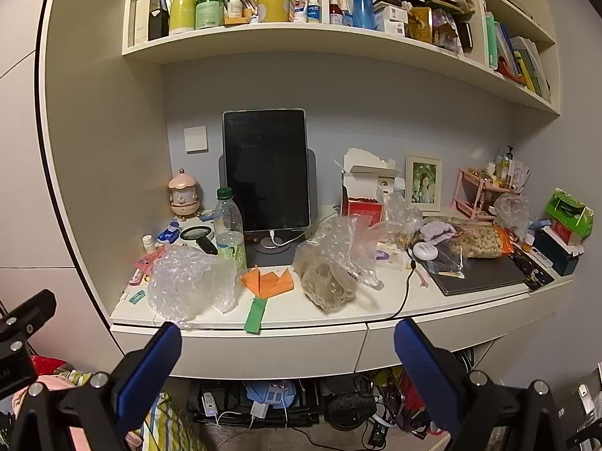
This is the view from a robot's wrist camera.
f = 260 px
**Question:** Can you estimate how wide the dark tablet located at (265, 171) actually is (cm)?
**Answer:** Something like 21.3 cm.

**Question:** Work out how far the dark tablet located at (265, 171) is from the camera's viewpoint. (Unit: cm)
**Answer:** The depth is 65.6 cm.

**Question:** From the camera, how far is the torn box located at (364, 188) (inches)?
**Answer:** Maybe 28.9 in.

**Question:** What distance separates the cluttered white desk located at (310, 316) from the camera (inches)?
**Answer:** 20.6 in or so.

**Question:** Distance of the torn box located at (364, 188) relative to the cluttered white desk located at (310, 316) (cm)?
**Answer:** About 42.3 cm.

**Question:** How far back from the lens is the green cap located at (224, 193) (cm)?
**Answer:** 51.9 cm or so.

